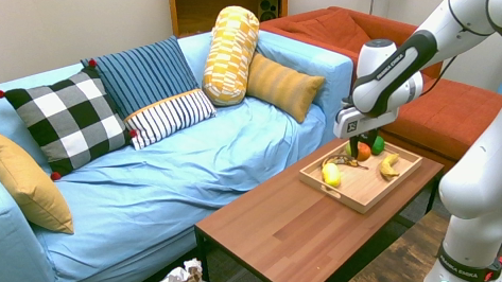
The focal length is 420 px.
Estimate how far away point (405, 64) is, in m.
0.834
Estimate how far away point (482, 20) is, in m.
0.727
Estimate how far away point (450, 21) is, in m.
0.763
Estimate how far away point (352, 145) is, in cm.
118.7
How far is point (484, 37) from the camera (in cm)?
77.0
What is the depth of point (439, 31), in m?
0.780
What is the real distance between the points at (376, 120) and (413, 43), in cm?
35.9
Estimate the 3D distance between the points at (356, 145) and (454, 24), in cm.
47.4
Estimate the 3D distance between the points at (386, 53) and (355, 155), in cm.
32.2
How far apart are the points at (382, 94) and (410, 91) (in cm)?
10.3
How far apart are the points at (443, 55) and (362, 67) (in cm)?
24.6
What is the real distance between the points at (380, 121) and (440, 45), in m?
0.390
